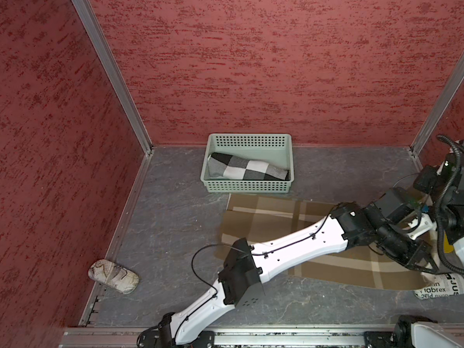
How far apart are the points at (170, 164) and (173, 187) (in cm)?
12.4
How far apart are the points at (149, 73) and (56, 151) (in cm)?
40.9
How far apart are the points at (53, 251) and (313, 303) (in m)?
0.722
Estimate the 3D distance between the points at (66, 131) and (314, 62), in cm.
77.7
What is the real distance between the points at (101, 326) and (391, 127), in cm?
123.8
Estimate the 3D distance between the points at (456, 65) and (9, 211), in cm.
132.9
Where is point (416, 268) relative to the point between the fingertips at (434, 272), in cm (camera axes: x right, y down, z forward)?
-5.2, -1.6, -2.1
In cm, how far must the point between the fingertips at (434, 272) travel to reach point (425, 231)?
10.9
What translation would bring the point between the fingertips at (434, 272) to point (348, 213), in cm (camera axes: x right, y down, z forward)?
-21.2, -14.3, -7.1
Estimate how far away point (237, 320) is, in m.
0.800
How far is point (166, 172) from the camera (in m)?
1.143
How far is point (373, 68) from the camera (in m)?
0.971
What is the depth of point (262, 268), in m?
0.504
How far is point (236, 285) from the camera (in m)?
0.530
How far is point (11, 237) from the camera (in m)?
0.607
